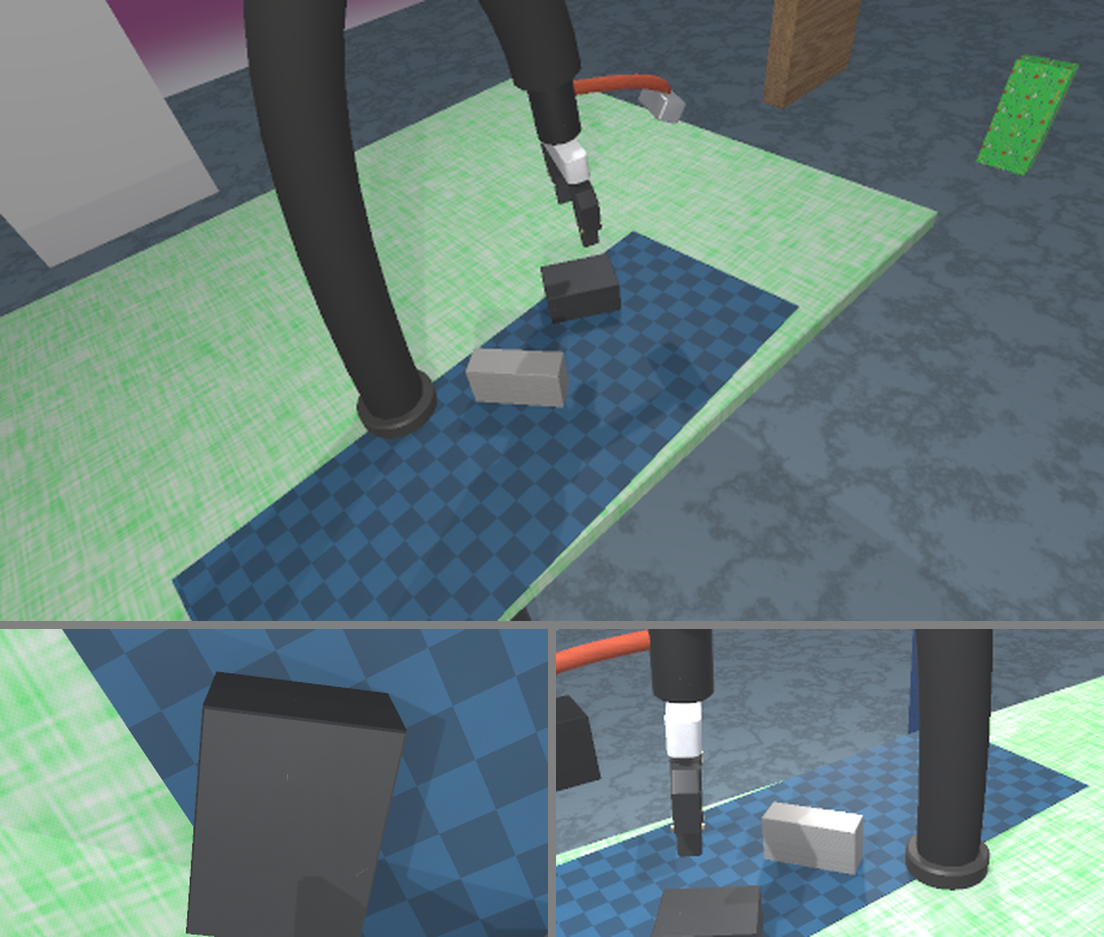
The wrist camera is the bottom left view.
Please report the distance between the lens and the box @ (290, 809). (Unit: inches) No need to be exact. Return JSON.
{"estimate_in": 8}

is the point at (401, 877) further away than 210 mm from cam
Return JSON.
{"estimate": true}

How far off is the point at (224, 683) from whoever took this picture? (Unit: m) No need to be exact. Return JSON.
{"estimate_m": 0.22}

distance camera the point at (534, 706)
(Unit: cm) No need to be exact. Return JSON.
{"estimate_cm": 24}

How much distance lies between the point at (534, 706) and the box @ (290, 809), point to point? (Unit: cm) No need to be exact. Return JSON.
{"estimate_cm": 11}

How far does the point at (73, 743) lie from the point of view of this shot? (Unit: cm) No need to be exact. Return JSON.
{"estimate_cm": 25}

